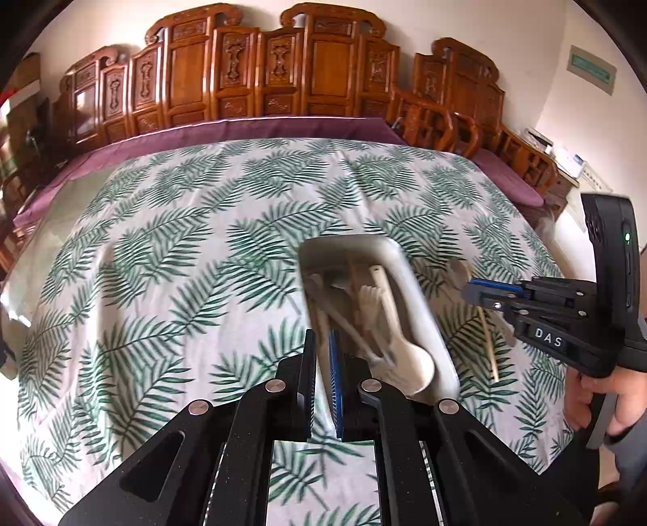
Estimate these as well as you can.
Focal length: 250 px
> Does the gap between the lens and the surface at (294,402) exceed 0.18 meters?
no
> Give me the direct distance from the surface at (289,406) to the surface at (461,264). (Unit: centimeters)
Looks like 36.8 centimeters.
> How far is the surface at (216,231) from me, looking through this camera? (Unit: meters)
Maybe 0.341 meters.
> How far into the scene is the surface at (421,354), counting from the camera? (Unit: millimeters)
230 millimeters.
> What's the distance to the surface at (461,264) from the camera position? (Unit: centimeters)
I'd estimate 35.4 centimeters.
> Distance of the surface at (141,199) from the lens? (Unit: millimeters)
The camera is 376 millimeters from the surface at (141,199).
